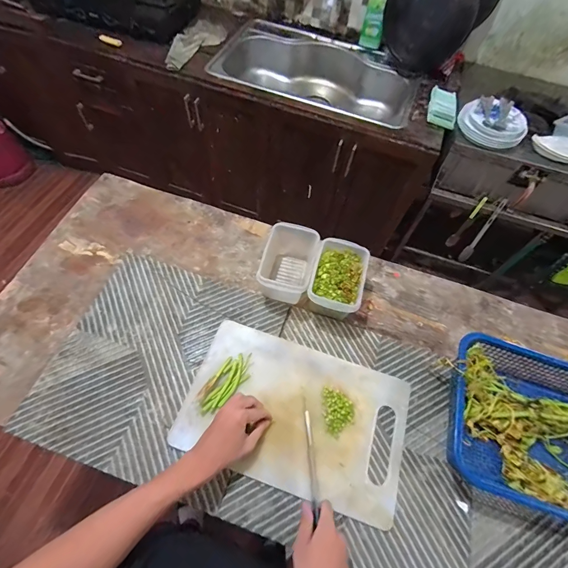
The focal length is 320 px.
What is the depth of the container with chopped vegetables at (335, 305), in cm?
69.4
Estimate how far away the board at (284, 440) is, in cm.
59.5
